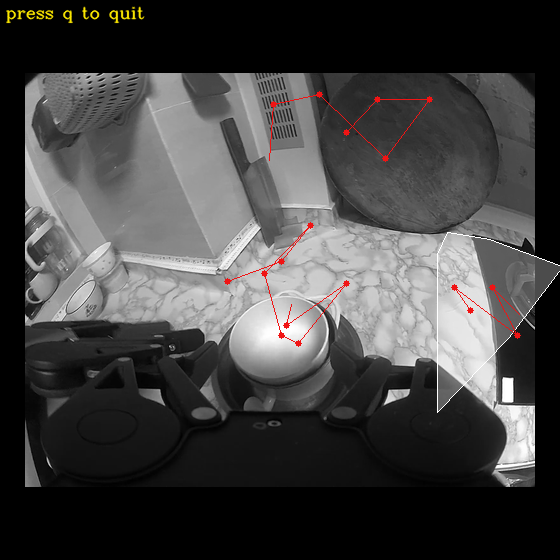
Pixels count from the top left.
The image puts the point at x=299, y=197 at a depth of 53 cm.
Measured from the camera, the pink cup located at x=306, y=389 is 23 cm away.
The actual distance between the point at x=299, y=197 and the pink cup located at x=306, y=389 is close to 43 cm.
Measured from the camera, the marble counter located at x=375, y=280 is 40 cm away.
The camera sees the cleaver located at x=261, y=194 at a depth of 48 cm.
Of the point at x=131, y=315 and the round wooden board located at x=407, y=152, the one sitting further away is the point at x=131, y=315.
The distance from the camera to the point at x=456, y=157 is 29 cm.
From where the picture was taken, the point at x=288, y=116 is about 38 cm away.
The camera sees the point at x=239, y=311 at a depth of 42 cm.
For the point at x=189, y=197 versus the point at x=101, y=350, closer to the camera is the point at x=101, y=350.
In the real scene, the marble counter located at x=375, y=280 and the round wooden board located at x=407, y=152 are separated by 26 cm, point to point.
